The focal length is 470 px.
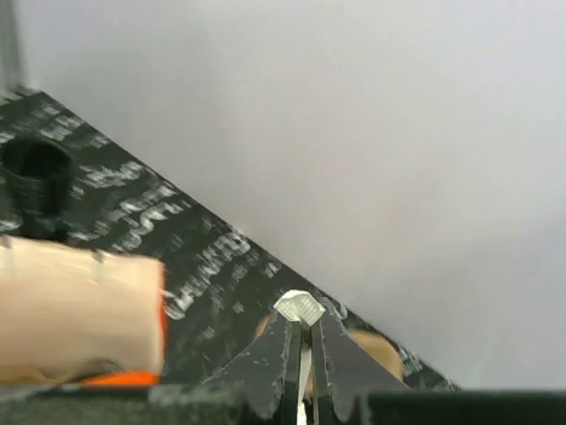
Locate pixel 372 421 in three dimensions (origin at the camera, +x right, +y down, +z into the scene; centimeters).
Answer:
(0.6, 1.5, 3.2)

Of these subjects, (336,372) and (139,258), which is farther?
(139,258)

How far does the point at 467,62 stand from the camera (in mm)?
514

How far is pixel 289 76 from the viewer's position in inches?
25.45

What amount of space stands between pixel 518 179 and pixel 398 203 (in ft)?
0.529

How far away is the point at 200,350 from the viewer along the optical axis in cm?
68.0

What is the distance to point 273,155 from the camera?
0.731 meters

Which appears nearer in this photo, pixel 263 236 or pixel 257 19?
pixel 257 19

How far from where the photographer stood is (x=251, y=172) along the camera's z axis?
0.776m

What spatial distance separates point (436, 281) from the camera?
68.1 centimetres

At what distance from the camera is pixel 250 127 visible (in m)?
0.729

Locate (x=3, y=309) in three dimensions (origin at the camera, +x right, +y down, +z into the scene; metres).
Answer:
(-0.277, 0.097, 0.476)

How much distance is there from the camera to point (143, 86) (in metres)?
0.810

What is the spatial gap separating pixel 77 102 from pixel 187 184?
0.272 meters

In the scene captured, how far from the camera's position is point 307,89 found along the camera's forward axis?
0.641 meters

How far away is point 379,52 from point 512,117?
0.555 ft

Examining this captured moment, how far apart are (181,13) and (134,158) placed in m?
0.317

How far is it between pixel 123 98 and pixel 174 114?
0.116 m

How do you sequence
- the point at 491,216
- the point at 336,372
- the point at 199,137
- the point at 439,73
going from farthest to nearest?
the point at 199,137 → the point at 491,216 → the point at 439,73 → the point at 336,372

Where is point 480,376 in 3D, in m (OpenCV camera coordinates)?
(0.318, 0.263, 0.725)

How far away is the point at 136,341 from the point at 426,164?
41.0cm

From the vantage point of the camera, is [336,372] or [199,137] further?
[199,137]

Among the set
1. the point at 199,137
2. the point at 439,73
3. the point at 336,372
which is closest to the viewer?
the point at 336,372
